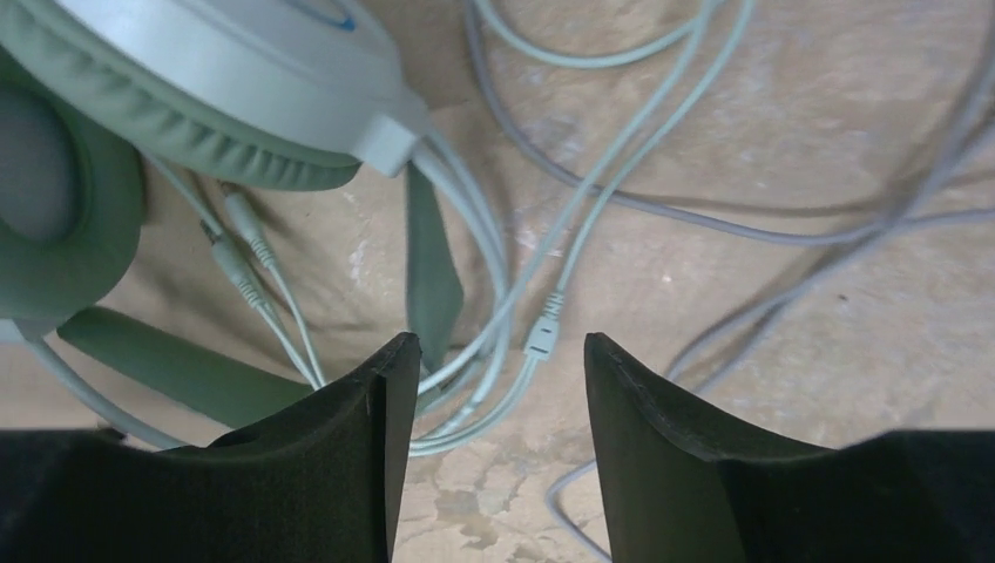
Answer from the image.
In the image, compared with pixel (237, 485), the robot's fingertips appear higher.
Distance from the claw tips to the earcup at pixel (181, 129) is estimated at 3.8 inches.
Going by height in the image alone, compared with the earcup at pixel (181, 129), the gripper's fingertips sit lower.
